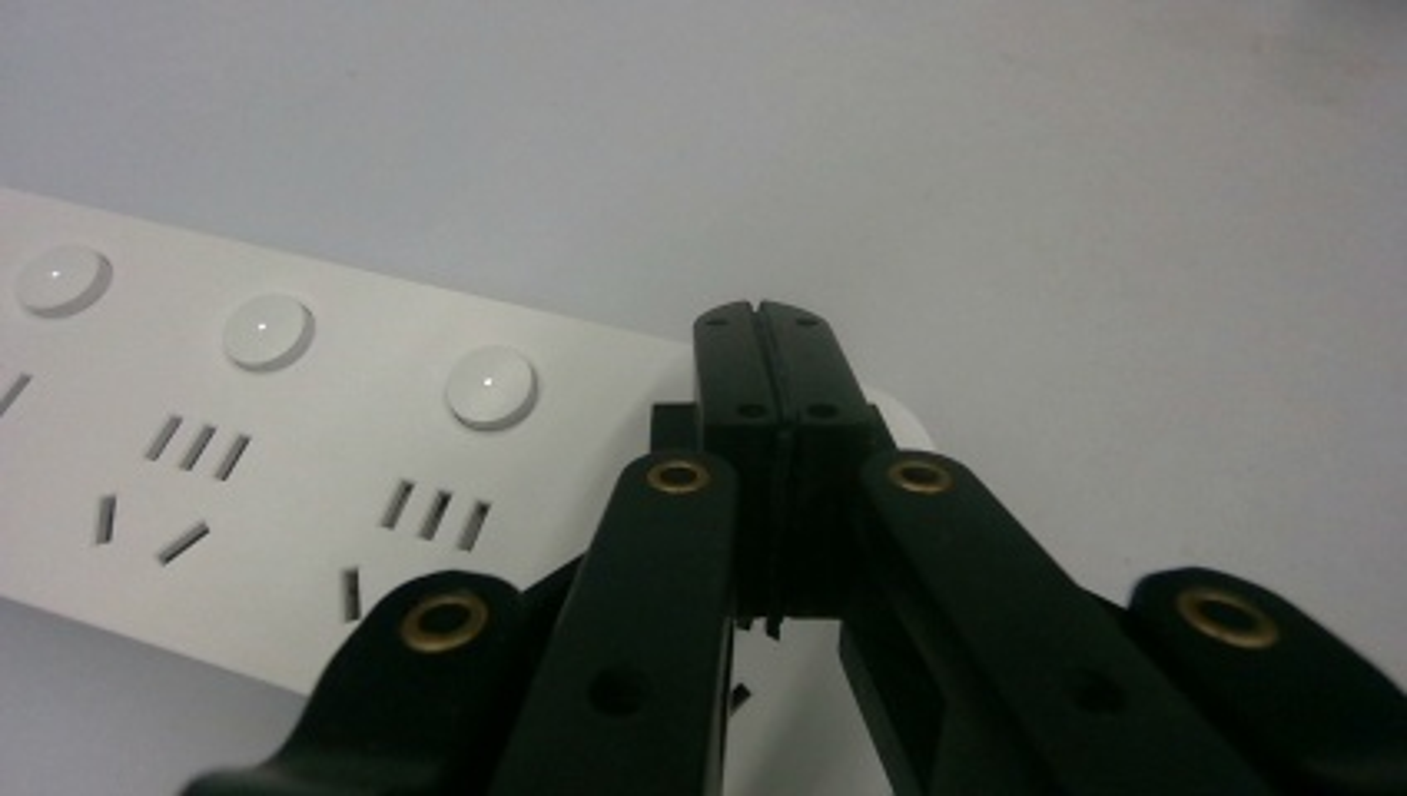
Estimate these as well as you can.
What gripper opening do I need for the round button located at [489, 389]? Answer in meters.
0.014m
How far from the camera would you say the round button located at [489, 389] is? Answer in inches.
4.7in
